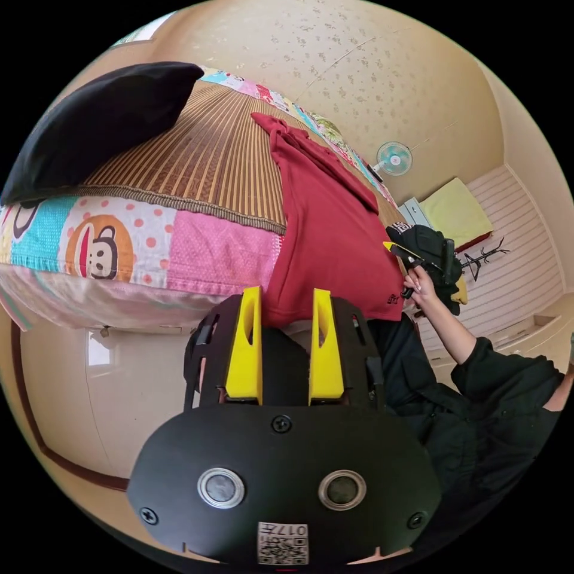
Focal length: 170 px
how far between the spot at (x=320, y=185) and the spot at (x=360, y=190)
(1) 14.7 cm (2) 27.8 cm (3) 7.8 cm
(2) 27.8 cm
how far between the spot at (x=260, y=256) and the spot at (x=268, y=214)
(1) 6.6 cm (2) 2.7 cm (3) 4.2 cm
(1) 6.6 cm
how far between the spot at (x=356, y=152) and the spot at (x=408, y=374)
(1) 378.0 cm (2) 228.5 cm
(2) 228.5 cm
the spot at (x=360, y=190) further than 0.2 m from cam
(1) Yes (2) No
(1) Yes
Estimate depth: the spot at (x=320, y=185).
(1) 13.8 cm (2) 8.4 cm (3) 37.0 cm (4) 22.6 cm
(3) 37.0 cm
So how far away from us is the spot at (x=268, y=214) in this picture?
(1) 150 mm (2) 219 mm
(2) 219 mm
